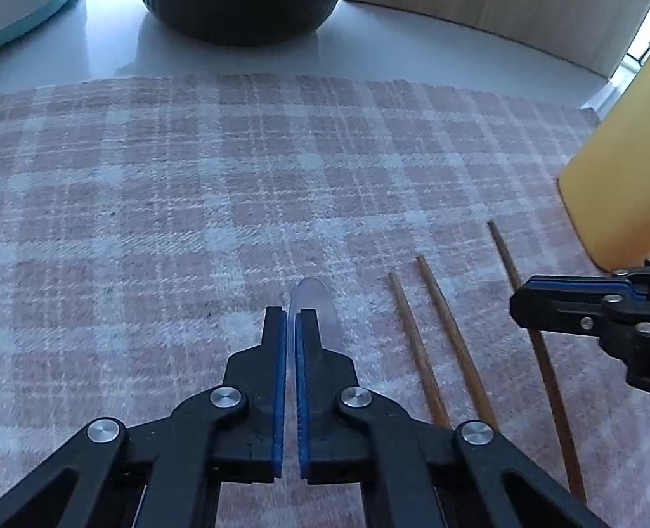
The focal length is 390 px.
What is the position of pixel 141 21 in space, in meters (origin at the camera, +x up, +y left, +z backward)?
(0.167, 0.126, -0.212)

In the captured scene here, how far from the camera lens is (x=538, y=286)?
139 mm

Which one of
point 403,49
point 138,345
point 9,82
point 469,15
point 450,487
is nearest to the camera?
point 450,487

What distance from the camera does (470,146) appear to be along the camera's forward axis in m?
0.241

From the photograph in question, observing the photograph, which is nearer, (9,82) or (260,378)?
(260,378)

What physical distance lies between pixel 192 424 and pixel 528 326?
0.417 feet

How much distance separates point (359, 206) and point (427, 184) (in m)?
0.049

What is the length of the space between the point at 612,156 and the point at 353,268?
0.636ft

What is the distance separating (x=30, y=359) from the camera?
113mm

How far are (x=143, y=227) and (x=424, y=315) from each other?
129 mm

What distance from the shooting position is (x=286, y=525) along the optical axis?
0.119m

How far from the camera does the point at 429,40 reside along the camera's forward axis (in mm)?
306

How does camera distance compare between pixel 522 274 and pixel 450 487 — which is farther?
pixel 522 274

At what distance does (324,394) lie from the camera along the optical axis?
0.085 metres

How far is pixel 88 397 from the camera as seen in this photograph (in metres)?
0.116

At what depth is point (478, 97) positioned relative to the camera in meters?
0.278

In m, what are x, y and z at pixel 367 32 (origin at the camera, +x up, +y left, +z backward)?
(0.189, -0.039, -0.280)

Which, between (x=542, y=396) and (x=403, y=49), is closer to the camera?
(x=542, y=396)

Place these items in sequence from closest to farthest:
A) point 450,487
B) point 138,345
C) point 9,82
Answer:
1. point 450,487
2. point 138,345
3. point 9,82

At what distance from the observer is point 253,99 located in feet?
0.662

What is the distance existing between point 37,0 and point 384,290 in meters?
0.285

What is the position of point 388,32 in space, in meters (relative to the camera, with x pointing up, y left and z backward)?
(0.197, -0.059, -0.291)

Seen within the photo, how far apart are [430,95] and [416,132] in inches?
1.94
